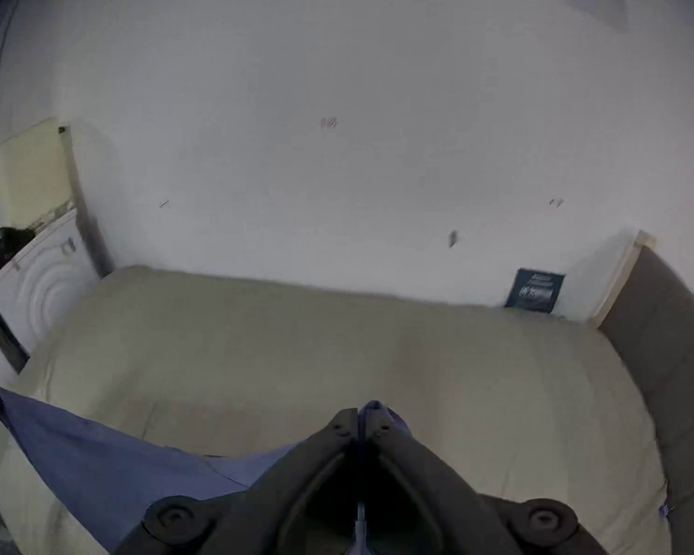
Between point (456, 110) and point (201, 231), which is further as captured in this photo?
point (201, 231)

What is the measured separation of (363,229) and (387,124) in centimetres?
28.2

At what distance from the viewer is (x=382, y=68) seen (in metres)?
0.476

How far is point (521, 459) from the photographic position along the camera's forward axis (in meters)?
0.331

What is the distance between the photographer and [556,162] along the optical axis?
48.0 centimetres

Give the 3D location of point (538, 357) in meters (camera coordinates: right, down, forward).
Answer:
(0.481, 0.197, 0.527)

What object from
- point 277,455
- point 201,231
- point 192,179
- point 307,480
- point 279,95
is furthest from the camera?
point 201,231

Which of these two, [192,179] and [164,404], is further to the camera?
[192,179]

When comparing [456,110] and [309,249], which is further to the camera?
[309,249]

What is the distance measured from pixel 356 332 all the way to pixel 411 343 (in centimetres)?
13.7

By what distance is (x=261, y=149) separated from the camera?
0.640 metres

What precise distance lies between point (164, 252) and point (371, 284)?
84.4 centimetres

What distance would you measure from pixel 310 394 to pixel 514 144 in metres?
0.726

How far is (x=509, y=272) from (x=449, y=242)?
0.213 meters

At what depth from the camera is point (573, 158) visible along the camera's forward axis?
457 millimetres

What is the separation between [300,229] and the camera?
2.459ft

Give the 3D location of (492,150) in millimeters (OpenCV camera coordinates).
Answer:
(337, -307, 521)

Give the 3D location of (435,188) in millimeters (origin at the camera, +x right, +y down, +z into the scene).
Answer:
(216, -224, 608)

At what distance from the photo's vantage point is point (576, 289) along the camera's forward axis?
2.086ft

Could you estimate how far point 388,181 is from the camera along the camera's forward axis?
626 mm

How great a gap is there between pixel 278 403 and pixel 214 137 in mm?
717

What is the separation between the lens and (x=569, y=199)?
0.515m

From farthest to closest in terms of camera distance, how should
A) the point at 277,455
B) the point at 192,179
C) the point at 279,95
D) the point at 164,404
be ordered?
the point at 192,179
the point at 279,95
the point at 164,404
the point at 277,455
